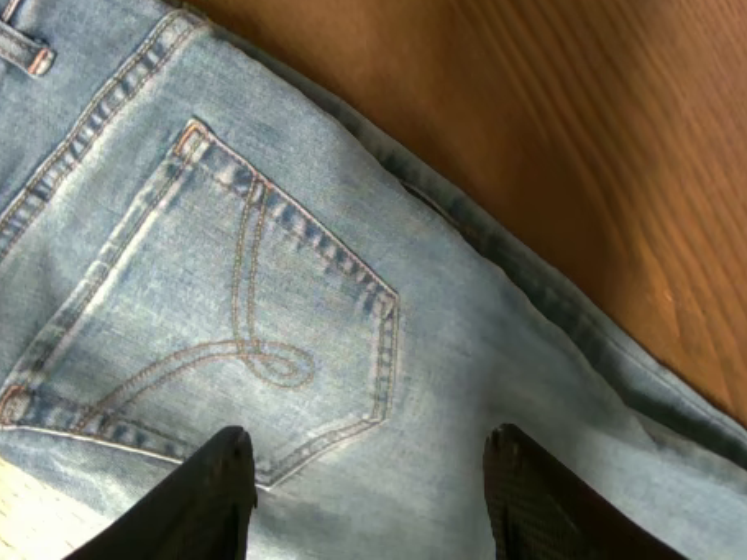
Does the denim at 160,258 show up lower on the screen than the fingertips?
No.
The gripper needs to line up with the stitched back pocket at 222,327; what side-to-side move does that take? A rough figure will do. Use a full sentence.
The lateral shift required before the jaws line up with the stitched back pocket at 222,327 is 6 centimetres to the left.
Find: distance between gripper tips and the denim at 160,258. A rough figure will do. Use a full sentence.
The distance separating the denim at 160,258 from the fingertips is 15 centimetres.
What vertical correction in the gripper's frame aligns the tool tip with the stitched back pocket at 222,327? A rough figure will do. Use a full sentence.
For the arm to point straight at the stitched back pocket at 222,327, its up/down shift in the end effector's frame is 5 centimetres down.
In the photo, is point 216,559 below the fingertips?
Yes.
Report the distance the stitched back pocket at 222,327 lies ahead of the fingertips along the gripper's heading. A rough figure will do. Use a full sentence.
In the pointing direction, the distance still to close between the jaws and the stitched back pocket at 222,327 is 12 centimetres.
